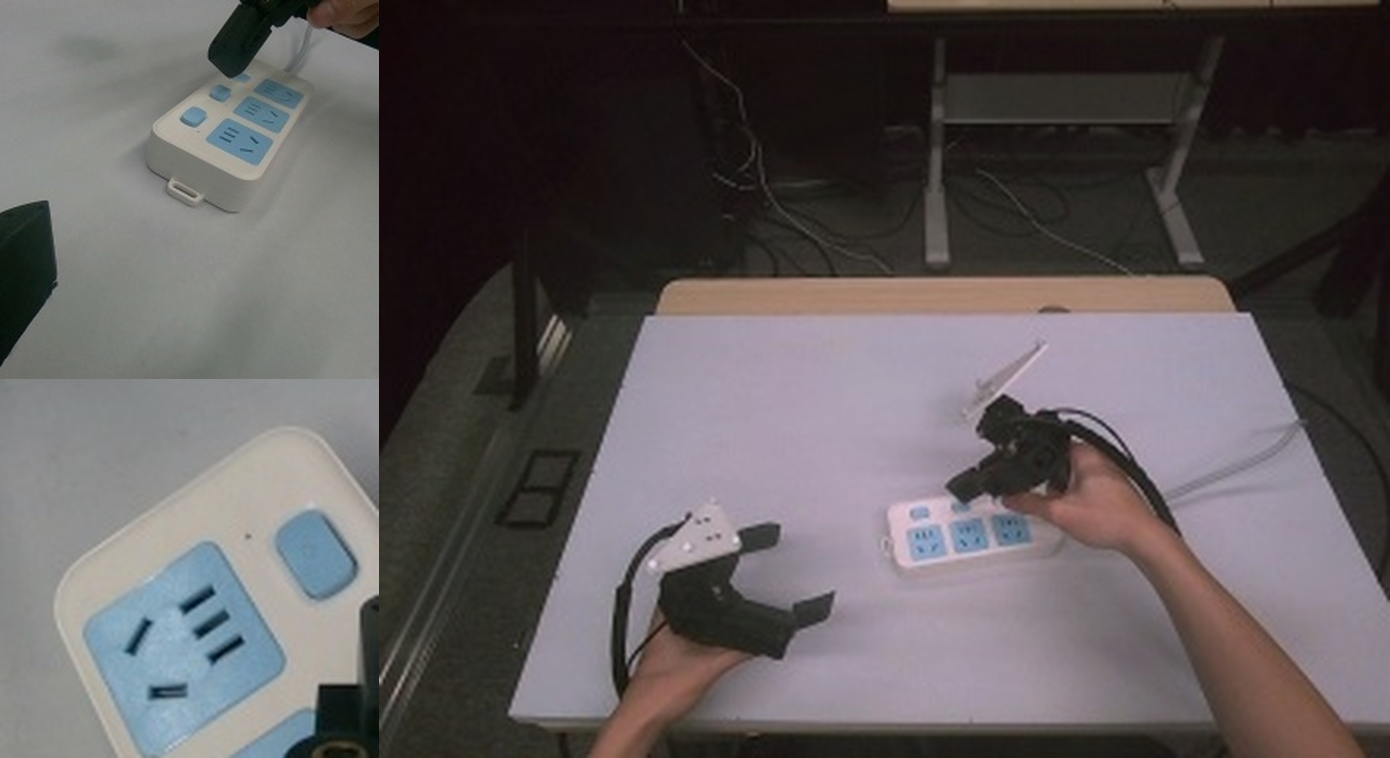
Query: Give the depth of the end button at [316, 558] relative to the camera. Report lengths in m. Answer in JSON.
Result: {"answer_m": 0.136}
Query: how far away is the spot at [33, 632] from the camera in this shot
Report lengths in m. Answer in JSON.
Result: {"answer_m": 0.197}
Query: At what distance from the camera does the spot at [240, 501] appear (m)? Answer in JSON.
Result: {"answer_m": 0.150}
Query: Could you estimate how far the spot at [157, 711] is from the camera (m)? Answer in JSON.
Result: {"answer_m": 0.141}
